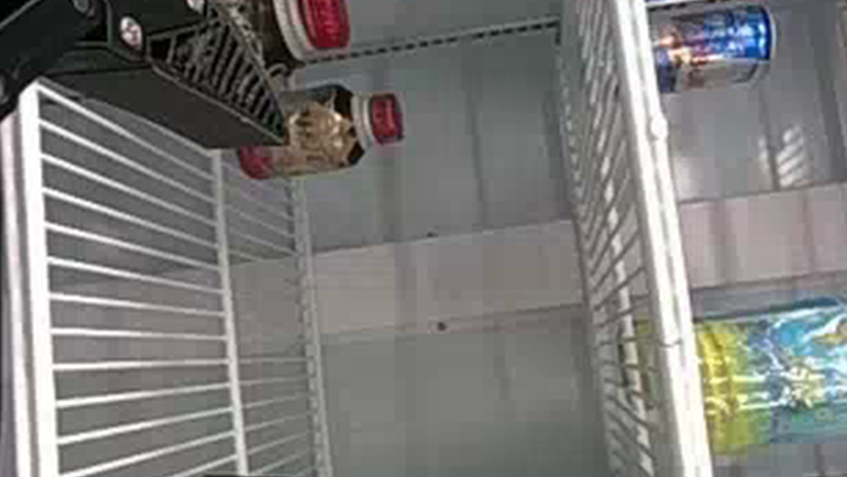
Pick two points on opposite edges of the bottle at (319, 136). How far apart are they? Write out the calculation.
Real size: about 6.1 cm
Opposite edges: (312, 88), (325, 169)
Apparent size = sqrt((325 - 312)^2 + (169 - 88)^2) = 82 px
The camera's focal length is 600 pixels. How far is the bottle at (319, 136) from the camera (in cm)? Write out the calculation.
Depth = focal length * real size / apparent size = 600 * 6.1 / 82 = 44.6 cm
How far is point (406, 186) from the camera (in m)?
0.620
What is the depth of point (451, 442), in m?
0.606
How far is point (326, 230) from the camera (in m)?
0.623
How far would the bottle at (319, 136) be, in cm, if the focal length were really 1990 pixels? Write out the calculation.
Depth = focal length * real size / apparent size = 1990 * 6.1 / 82 = 148.0 cm
